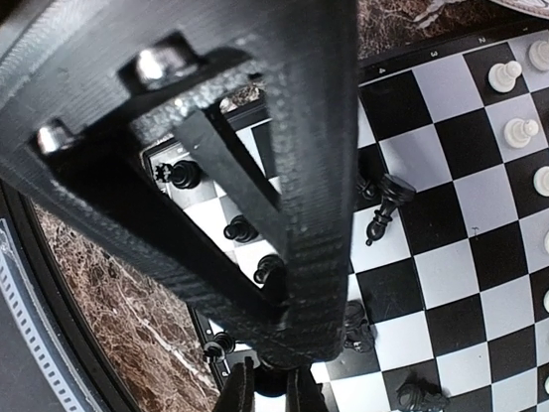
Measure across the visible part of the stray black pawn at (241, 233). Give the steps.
Real span ≈ 1.5 cm
Edge pixels: (230, 222), (249, 241)
Span in pixels = √((249 - 230)² + (241 - 222)²) = 27 px
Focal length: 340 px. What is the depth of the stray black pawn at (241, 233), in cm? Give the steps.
Distance = focal length × real span / span in pixels = 340 × 1.5 / 27 = 18.9 cm
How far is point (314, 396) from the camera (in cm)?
7.0
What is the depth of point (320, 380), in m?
0.186
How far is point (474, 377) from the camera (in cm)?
15.8
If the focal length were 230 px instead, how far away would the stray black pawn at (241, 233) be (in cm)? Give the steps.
Distance = focal length × real span / span in pixels = 230 × 1.5 / 27 = 12.8 cm
